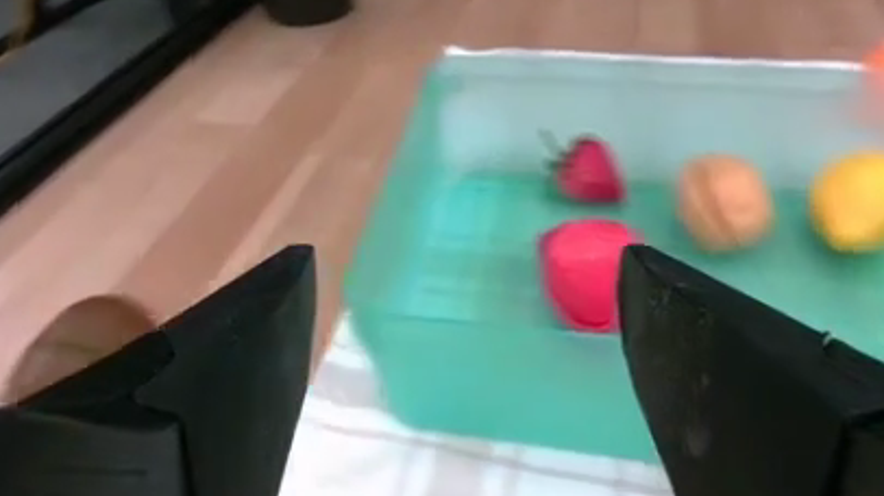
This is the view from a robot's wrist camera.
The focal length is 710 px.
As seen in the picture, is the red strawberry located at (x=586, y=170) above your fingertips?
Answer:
Yes
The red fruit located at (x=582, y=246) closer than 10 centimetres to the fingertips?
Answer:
No
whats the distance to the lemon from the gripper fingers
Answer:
26.9 centimetres
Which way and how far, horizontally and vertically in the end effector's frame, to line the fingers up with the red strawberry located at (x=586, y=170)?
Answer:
Right by 7.9 centimetres, down by 7.1 centimetres
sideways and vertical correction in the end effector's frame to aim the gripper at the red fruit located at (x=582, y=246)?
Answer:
Right by 5.8 centimetres, down by 7.2 centimetres
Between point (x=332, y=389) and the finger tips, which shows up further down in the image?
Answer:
Point (x=332, y=389)
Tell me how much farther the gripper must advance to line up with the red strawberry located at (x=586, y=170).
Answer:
23.3 centimetres
